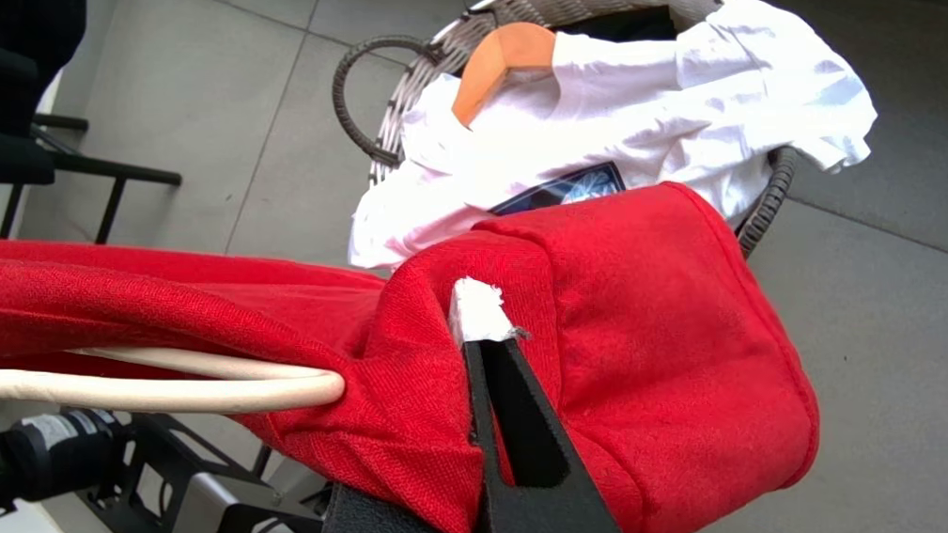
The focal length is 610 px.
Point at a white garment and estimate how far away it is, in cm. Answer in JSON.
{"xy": [675, 109], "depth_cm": 49.1}
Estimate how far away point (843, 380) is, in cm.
72.0
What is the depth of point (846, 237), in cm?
72.1
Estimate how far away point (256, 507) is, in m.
0.589
